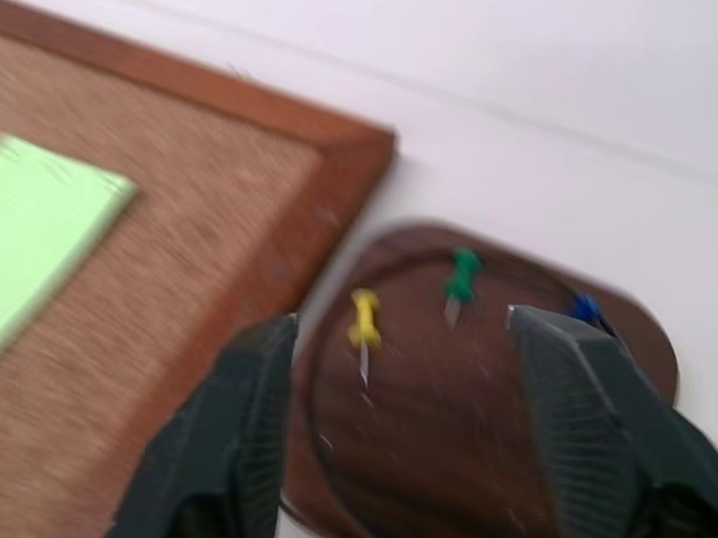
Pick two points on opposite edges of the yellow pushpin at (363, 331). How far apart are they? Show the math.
Actual size: about 2.7 cm
Edge pixels: (362, 289), (366, 386)
Size in the image = sqrt((366 - 362)^2 + (386 - 289)^2) = 97 px
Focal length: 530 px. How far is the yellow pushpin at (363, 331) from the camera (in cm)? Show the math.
Distance = focal length * actual size / size in the image = 530 * 2.7 / 97 = 14.8 cm
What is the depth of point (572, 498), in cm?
7.5
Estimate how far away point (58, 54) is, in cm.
20.0
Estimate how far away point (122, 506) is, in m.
0.06
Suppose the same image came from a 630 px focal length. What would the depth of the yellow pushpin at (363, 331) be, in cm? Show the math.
Distance = focal length * actual size / size in the image = 630 * 2.7 / 97 = 17.5 cm
